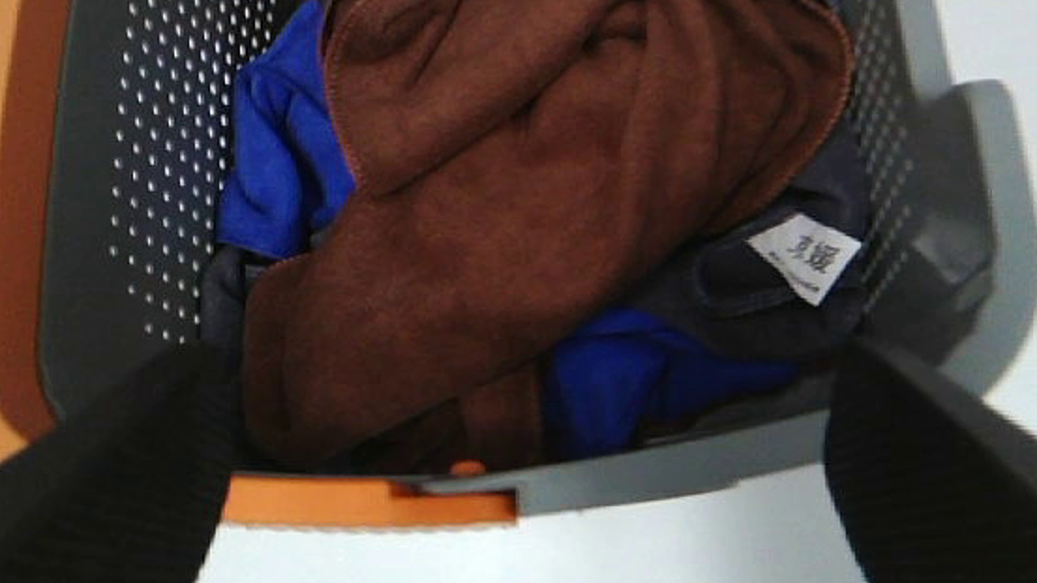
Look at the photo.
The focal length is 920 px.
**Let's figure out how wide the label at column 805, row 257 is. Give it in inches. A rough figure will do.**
1 inch

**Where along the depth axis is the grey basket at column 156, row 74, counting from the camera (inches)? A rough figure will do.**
13 inches

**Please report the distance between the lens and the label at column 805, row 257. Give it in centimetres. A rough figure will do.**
32 centimetres

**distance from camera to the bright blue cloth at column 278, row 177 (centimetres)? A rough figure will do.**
37 centimetres

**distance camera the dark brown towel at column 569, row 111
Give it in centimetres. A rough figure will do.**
32 centimetres

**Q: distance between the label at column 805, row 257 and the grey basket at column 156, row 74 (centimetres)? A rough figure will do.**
24 centimetres

